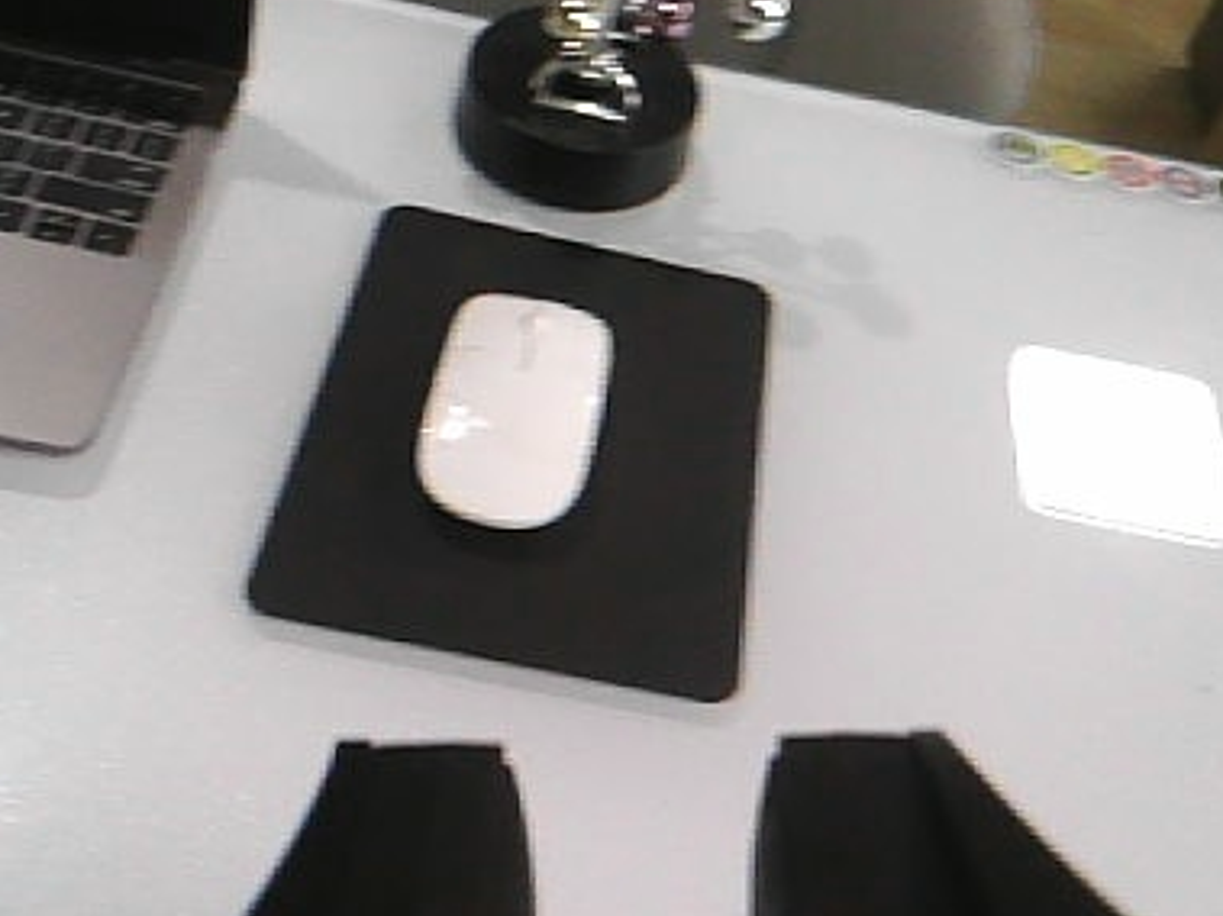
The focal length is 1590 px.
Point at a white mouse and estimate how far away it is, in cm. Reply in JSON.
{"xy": [511, 414], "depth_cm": 54.8}
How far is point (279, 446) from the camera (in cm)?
54.8
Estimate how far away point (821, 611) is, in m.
0.548
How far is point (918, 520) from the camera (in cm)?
58.5
